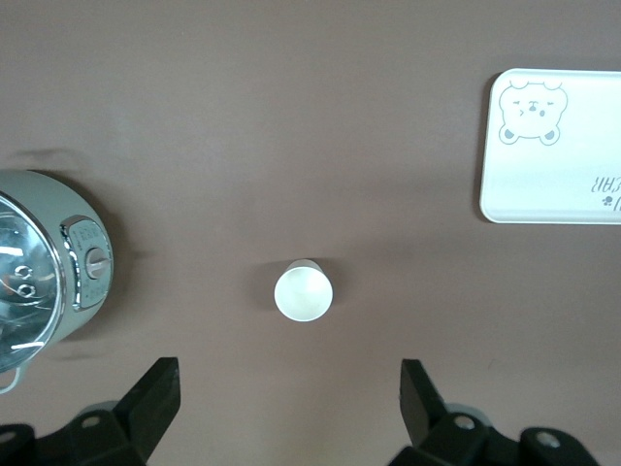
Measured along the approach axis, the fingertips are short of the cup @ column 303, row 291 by 0.33 m.
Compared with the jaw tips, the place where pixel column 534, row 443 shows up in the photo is lower.
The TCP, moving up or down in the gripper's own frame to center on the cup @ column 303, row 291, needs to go 0.04 m down.
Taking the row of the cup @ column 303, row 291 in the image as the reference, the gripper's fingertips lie below it.
